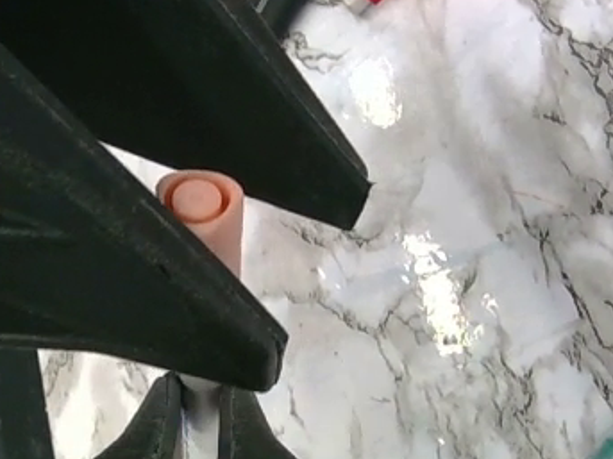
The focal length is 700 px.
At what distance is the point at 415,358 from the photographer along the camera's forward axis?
26.9 centimetres

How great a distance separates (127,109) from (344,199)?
4.3 centimetres

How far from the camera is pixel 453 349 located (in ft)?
0.861

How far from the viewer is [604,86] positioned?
25.0 cm

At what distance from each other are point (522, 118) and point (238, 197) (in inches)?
7.37

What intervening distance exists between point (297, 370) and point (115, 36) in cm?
20.0

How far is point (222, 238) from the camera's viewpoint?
9.9 cm

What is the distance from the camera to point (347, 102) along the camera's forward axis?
0.980ft

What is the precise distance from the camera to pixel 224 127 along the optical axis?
0.402 ft

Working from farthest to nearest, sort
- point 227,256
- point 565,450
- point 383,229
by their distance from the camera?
point 383,229
point 565,450
point 227,256

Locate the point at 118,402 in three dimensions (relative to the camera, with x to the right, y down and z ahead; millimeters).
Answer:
(-95, 88, 343)

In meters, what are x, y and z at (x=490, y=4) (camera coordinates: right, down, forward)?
(0.066, -0.082, 0.273)

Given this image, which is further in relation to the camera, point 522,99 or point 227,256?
point 522,99

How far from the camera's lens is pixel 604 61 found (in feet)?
0.822

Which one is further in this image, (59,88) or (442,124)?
(442,124)

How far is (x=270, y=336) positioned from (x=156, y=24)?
54 millimetres

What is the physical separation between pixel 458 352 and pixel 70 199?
20.3 centimetres

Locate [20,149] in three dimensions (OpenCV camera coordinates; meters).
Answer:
(-0.033, -0.009, 0.079)

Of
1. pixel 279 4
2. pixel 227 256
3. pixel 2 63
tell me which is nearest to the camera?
pixel 2 63

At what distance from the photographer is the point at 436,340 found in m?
0.266

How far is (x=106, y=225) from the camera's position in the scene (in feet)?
0.280

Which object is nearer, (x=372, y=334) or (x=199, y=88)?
(x=199, y=88)

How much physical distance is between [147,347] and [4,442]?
1.108ft
